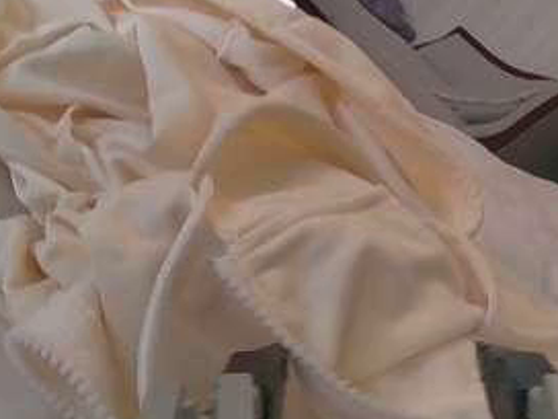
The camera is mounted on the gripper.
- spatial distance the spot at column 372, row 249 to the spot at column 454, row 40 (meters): 4.003
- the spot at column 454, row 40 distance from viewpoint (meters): 4.047
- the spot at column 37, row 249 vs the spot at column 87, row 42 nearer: spot at column 37, row 249
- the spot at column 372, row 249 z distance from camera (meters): 0.241
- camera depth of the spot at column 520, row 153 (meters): 3.200
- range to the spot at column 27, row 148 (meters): 0.289
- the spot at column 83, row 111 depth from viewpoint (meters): 0.310
